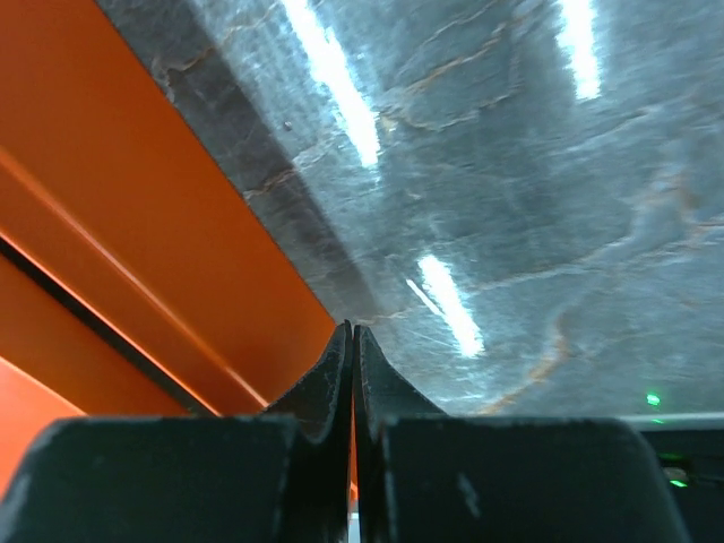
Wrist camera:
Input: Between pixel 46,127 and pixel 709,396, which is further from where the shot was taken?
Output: Pixel 709,396.
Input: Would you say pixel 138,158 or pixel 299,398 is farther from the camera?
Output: Pixel 138,158.
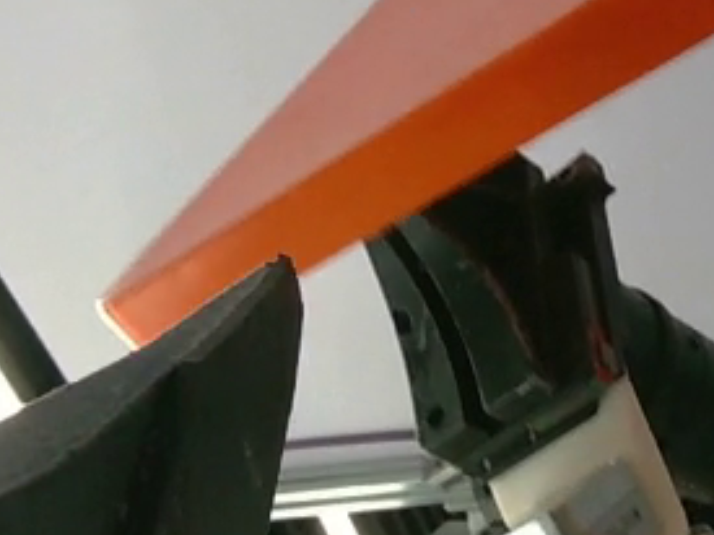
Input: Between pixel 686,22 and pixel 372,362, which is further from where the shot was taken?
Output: Pixel 372,362.
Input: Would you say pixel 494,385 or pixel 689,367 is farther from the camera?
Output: Pixel 689,367.
